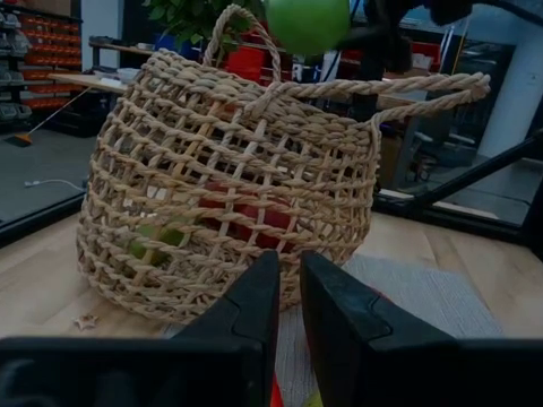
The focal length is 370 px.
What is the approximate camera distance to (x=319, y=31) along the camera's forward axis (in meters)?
0.35

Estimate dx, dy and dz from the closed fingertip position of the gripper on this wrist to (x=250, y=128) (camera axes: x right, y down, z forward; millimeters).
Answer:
(-22, -73, 150)

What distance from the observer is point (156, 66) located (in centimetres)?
27.5

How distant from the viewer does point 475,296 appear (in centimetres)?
48.7

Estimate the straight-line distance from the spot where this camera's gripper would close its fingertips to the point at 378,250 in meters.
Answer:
0.49

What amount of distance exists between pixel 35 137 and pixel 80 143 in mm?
474

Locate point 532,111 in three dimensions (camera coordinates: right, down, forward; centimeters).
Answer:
(331.4, -117.3, 471.6)

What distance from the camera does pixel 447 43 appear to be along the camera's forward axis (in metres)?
3.90

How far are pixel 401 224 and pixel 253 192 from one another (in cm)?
52.0

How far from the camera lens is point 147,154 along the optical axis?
272mm

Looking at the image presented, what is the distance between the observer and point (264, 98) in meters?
0.25

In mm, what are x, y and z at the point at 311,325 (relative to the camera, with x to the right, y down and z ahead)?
(10, 31, 92)

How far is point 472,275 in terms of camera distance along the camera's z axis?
1.807ft

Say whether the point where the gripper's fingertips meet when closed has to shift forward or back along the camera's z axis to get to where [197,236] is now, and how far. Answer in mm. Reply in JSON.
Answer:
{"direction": "forward", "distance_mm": 162}

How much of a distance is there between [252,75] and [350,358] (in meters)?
2.46

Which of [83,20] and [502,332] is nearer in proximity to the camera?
[502,332]

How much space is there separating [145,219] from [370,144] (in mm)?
188

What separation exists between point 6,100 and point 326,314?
15.228 feet

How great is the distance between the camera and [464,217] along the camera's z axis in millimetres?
764

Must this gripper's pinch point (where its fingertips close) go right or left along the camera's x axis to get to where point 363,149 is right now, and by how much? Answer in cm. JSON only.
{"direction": "right", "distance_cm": 6.6}

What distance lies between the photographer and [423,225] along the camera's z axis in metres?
0.72

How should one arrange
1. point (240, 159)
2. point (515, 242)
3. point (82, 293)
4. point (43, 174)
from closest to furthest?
point (240, 159)
point (82, 293)
point (515, 242)
point (43, 174)

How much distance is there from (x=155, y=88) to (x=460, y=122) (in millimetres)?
5347

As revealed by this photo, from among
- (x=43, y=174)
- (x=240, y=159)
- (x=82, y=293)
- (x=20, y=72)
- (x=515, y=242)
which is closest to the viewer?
(x=240, y=159)

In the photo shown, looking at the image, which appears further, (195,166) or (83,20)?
(83,20)

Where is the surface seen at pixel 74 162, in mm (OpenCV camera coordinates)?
(-1771, -370, 3223)

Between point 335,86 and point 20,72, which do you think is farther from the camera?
point 20,72
